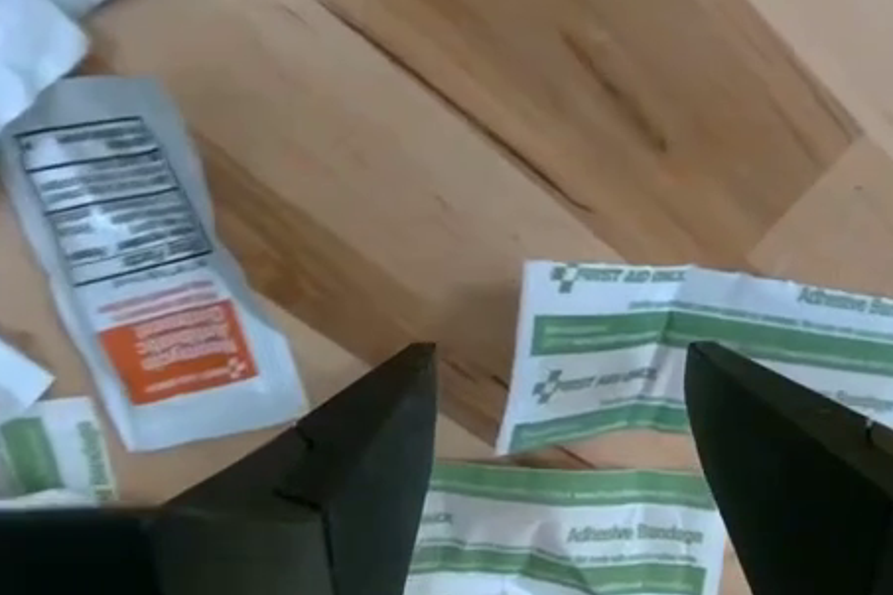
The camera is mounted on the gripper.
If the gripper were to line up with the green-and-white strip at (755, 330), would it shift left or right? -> right
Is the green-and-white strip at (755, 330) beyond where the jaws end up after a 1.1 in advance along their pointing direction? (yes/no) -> no
